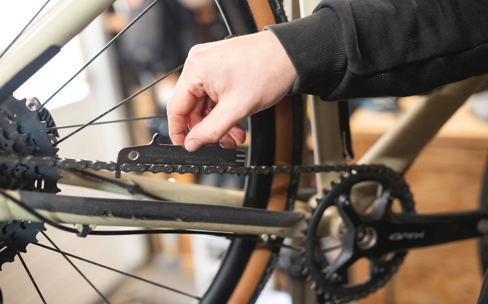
Question: If you measured the black sweatshirt cuff with a tape, what would you get along its longest side? Use a full sentence.
Answer: The longest measurement of the black sweatshirt cuff is around 8.2 centimeters.

Question: how far away is the black sweatshirt cuff from the camera in this shot
Use a full sentence.
Answer: The camera is separated from the black sweatshirt cuff by 66.4 centimeters.

